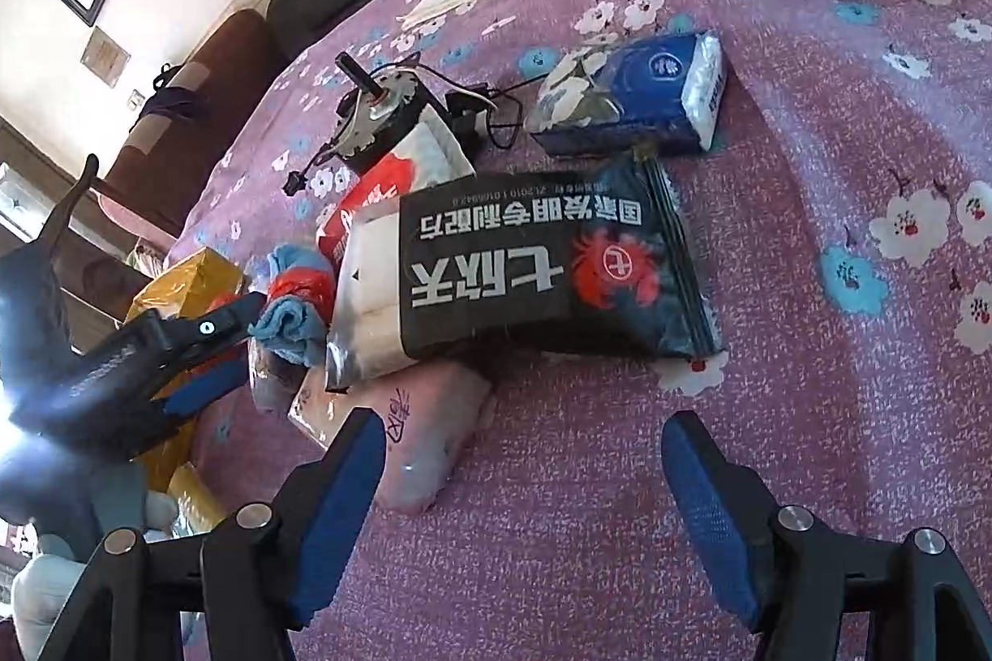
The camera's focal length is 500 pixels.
- how long the black snack bag in real life
(in inches)
- approximately 3.6 in
- Would you mind estimating how wide the black snack bag is in inches?
- approximately 2.1 in
- Estimate the real-world distance between the blue tissue pack at (658, 92) and the black snack bag at (550, 261). (in inches)
- approximately 3.1 in
